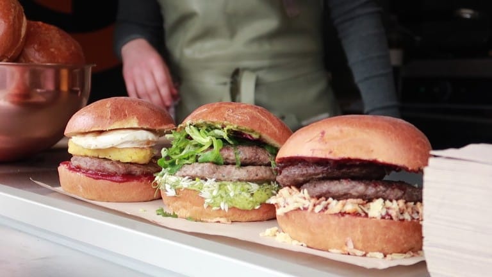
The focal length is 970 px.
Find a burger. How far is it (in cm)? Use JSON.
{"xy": [352, 185], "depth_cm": 74.6}
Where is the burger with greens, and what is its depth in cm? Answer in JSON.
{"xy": [222, 163], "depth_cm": 86.8}
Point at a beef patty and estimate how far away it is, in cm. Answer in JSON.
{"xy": [363, 189], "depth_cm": 74.4}
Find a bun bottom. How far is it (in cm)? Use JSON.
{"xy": [352, 231], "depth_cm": 73.2}
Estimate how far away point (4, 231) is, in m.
0.844
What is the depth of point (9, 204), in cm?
86.2
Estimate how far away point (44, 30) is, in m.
1.077
